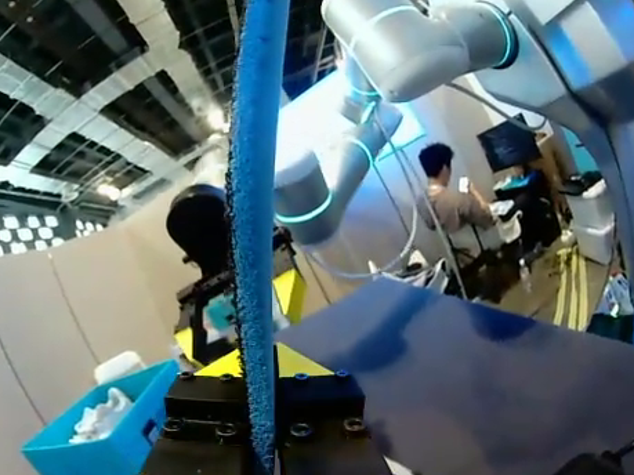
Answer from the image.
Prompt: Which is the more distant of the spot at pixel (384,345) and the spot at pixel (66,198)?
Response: The spot at pixel (66,198)

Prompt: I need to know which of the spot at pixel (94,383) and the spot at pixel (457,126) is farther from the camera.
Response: The spot at pixel (457,126)

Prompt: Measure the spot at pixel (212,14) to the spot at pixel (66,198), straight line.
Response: 5.78 m

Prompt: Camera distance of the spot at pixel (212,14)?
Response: 4.21 m

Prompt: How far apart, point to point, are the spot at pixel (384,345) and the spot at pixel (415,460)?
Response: 0.31 m

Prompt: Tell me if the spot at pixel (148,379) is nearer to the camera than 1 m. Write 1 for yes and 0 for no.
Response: 1

